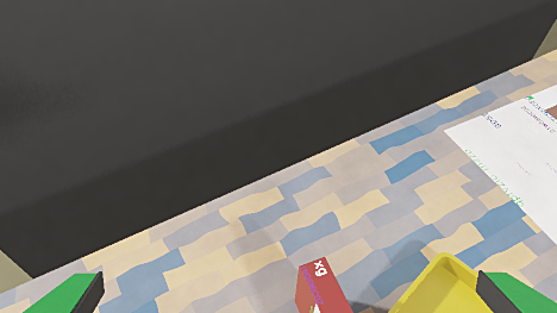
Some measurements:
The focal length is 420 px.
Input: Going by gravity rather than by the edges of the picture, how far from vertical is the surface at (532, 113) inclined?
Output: 90 deg
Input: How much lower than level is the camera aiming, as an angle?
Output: 52 deg
